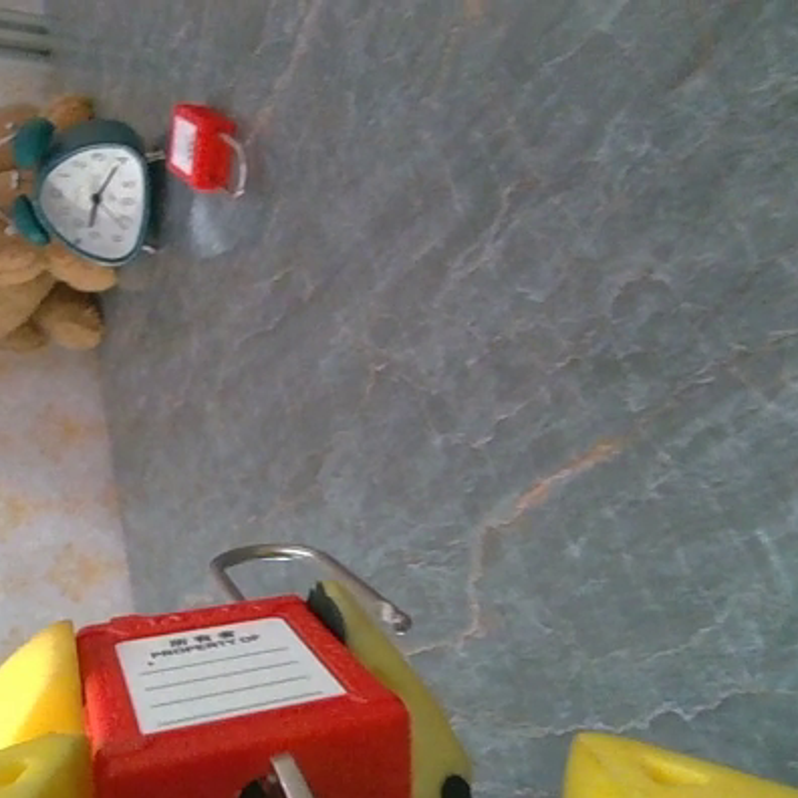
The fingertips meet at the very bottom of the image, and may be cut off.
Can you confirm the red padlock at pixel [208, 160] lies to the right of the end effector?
no
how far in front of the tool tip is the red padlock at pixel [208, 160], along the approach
around 0.409 m
